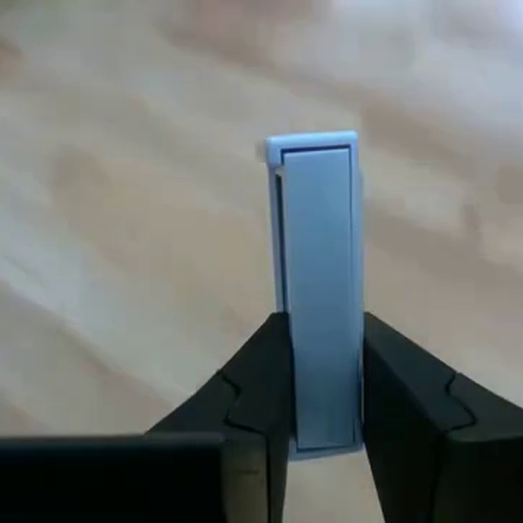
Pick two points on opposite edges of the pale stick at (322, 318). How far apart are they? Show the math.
True span ~ 6.1 cm
Edges: (310, 134), (331, 453)
Span in pixels = sqrt((331 - 310)**2 + (453 - 134)**2) = 320 px
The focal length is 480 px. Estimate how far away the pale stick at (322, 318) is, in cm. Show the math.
Depth = focal length * true span / span in pixels = 480 * 6.1 / 320 = 9.2 cm
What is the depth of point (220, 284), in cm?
23.9
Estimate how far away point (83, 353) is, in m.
0.24
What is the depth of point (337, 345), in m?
0.09
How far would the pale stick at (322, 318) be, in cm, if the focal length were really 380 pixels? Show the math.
Depth = focal length * true span / span in pixels = 380 * 6.1 / 320 = 7.2 cm
